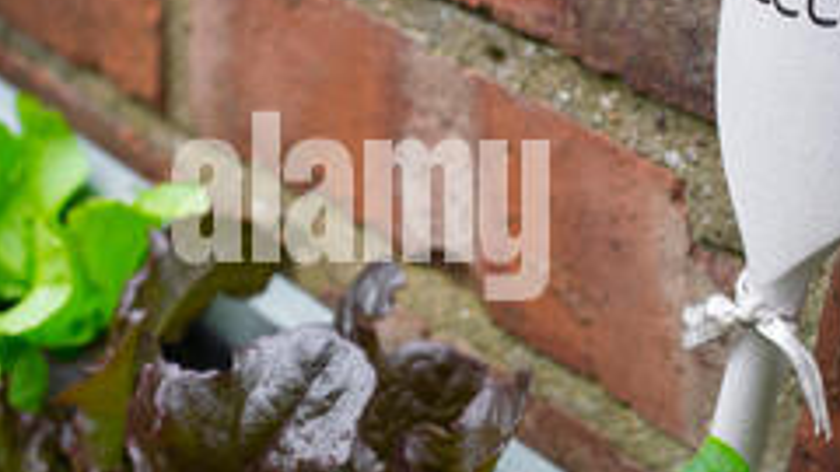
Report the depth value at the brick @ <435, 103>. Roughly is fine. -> It's roughly 0.61 m from the lens.
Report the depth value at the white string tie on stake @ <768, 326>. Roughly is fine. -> It's roughly 0.45 m from the lens.
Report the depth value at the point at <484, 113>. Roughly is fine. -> It's roughly 0.60 m from the lens.
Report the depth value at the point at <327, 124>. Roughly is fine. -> It's roughly 0.66 m from the lens.
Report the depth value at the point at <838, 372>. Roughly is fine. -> It's roughly 0.53 m from the lens.
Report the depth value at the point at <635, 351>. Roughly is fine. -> It's roughly 0.58 m from the lens.
